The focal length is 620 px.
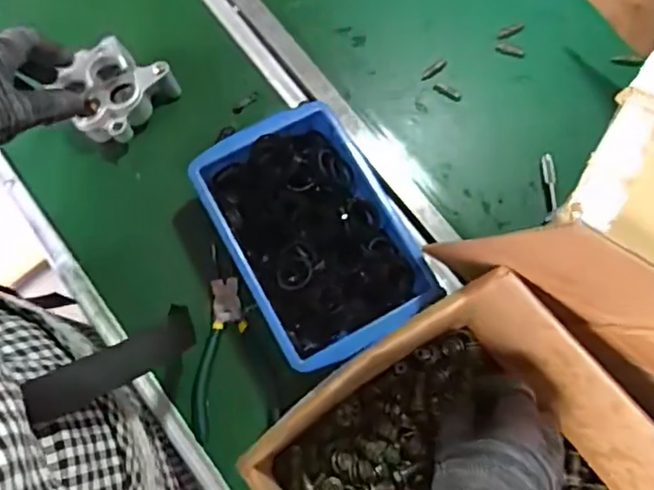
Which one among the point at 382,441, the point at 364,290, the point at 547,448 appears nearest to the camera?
the point at 547,448

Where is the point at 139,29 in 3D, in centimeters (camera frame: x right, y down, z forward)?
(-19.1, -21.9, 62.2)

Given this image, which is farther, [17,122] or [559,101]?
[559,101]

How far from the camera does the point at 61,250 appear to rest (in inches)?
21.70

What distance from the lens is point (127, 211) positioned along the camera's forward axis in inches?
22.51

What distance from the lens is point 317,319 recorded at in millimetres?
533

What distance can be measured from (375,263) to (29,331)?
0.881 ft

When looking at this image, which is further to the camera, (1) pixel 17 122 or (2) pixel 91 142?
(2) pixel 91 142

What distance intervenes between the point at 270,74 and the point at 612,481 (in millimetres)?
453

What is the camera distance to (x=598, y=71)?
0.607m

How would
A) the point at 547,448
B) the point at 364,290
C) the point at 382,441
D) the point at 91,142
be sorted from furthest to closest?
1. the point at 91,142
2. the point at 364,290
3. the point at 382,441
4. the point at 547,448

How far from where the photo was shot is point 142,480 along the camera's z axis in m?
0.380

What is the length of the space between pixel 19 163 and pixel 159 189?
0.434ft

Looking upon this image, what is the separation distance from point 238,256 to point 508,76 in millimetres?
322

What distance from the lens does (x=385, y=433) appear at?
48.1cm

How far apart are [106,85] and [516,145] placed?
0.385m

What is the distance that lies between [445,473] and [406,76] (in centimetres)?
37.6

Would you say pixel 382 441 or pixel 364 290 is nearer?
pixel 382 441

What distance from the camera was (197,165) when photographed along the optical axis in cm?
51.4

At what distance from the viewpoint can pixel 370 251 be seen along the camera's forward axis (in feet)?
1.719

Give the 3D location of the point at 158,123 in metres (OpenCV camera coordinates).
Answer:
(-0.164, -0.118, 0.596)

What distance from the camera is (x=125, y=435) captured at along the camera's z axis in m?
0.385

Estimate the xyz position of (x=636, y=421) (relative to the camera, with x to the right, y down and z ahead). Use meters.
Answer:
(0.195, 0.111, 0.400)
